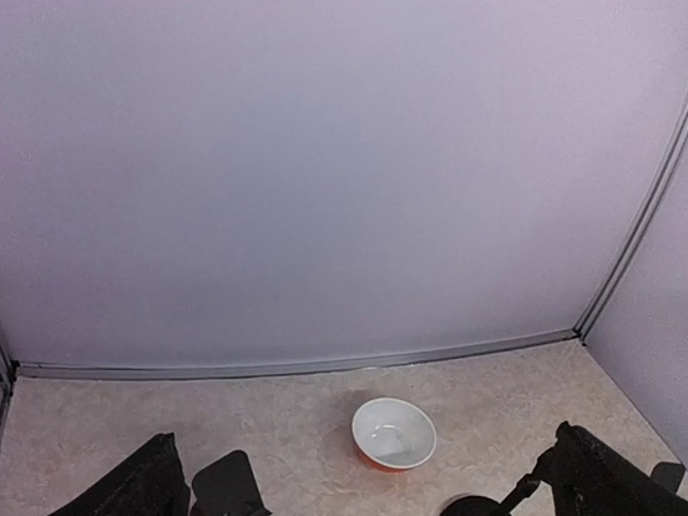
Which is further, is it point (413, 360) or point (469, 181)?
point (413, 360)

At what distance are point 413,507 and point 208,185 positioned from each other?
1.595 feet

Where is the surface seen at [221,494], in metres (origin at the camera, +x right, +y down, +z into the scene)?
(-0.123, 0.233, 0.382)

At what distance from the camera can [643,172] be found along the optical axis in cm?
73.8

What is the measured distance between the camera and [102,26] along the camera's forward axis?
0.36m

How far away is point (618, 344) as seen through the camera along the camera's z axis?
34.82 inches

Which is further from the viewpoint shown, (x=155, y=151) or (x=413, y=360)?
(x=413, y=360)

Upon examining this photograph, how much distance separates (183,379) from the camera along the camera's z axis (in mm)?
628

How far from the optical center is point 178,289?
1.877ft

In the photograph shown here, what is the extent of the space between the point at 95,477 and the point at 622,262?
1062 millimetres

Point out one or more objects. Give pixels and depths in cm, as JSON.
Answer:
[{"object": "low stand", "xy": [227, 496], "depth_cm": 38.7}, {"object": "orange-and-white bowl", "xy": [393, 433], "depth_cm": 59.6}]

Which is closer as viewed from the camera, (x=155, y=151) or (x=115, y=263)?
(x=155, y=151)

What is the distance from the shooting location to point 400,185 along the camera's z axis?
58.7 centimetres

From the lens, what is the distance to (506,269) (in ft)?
2.48

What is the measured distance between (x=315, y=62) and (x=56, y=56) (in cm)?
28.8

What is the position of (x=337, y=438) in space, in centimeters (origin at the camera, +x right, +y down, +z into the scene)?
(-1.1, 25.7, 59.3)

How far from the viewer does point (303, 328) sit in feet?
2.24

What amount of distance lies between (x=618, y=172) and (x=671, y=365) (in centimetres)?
43.3
